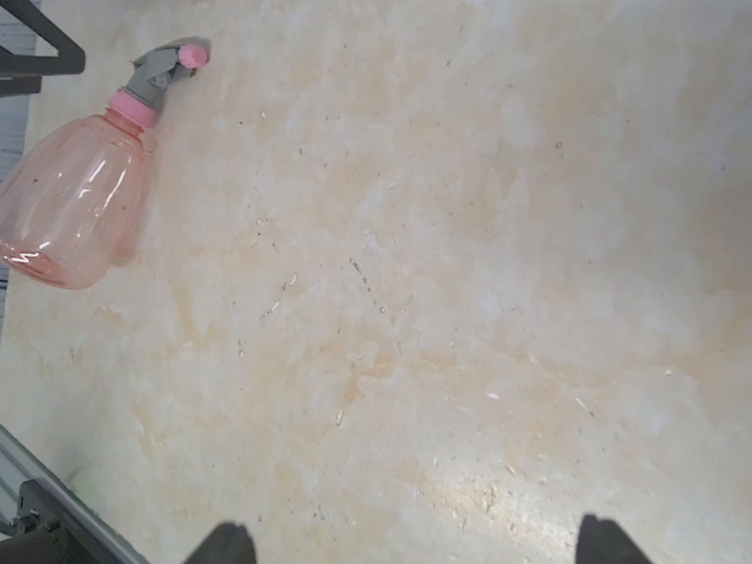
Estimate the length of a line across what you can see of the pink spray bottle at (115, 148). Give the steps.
Actual size ≈ 19.5 cm
Edges: (19, 271), (200, 42)
Size in pixels = √((200 - 19)² + (271 - 42)²) = 292 px
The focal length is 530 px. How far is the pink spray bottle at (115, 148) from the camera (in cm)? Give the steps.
Distance from the camera = focal length · actual size / size in pixels = 530 · 19.5 / 292 = 35.4 cm
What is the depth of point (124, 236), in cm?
41.5
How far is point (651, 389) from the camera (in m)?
0.189
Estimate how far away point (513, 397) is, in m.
0.221
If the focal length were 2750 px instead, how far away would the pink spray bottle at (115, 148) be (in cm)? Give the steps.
Distance from the camera = focal length · actual size / size in pixels = 2750 · 19.5 / 292 = 183.6 cm
